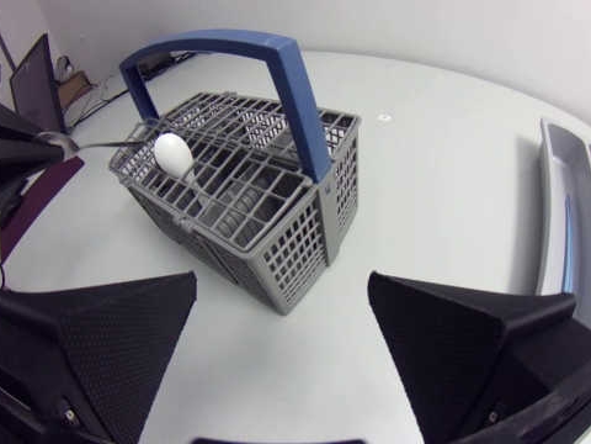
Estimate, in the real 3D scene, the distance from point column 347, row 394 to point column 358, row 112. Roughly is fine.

Around 39 centimetres

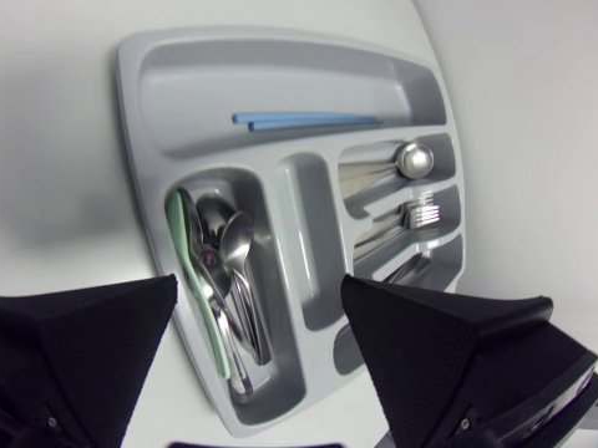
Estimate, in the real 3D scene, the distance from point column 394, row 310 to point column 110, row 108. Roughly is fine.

Around 18 centimetres

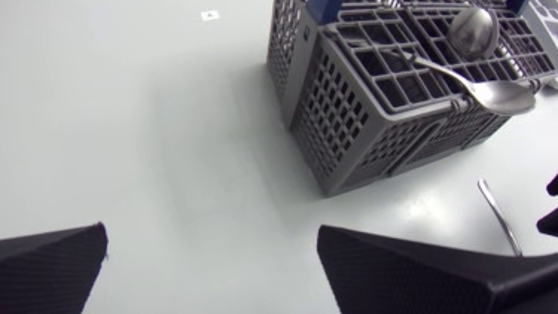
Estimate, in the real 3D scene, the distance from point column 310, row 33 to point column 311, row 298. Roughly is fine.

Around 18 centimetres

